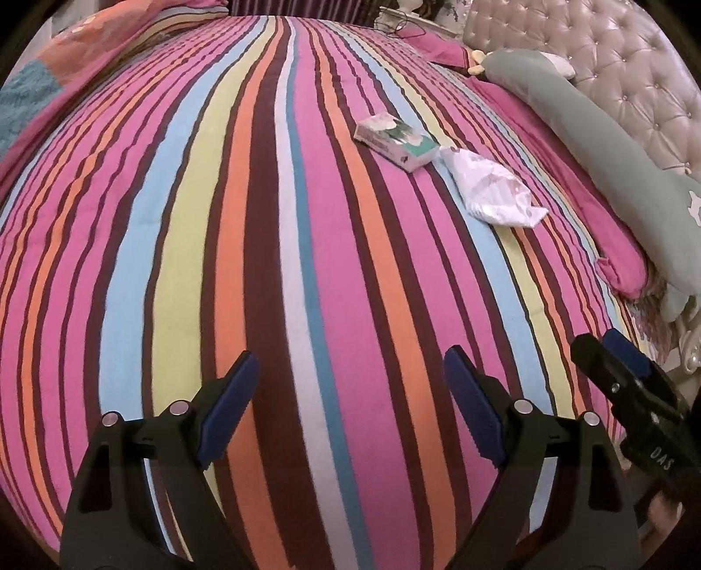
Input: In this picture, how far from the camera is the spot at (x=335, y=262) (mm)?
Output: I'd estimate 166 mm.
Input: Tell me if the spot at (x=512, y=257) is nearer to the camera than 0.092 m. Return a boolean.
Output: false
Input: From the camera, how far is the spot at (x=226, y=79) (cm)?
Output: 25 cm or so.
